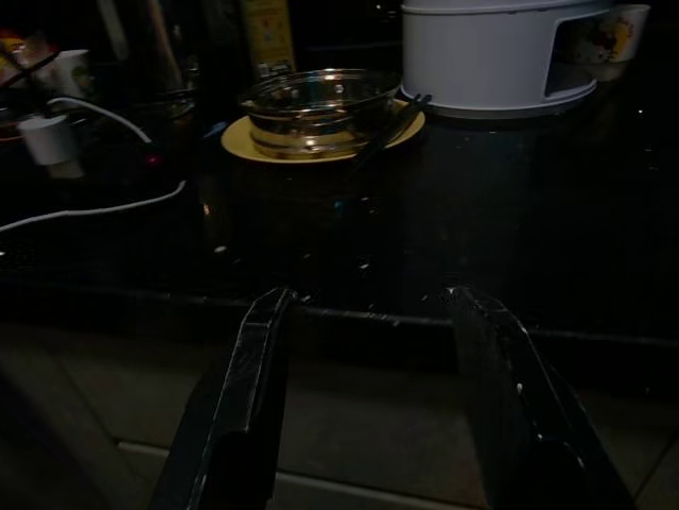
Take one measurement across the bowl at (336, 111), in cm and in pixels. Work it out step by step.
True size ≈ 14.2 cm
Endpoints: (251, 119), (391, 107)
Size in pixels = √((391 - 251)² + (119 - 107)²) = 141 px
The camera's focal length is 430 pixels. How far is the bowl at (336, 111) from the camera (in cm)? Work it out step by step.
Distance from the camera = focal length × true size / size in pixels = 430 × 14.2 / 141 = 43.3 cm
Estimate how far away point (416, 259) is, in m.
0.282
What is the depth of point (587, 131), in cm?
44.6
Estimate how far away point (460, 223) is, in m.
0.313
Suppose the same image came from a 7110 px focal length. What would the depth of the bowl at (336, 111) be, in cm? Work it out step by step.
Distance from the camera = focal length × true size / size in pixels = 7110 × 14.2 / 141 = 716.0 cm
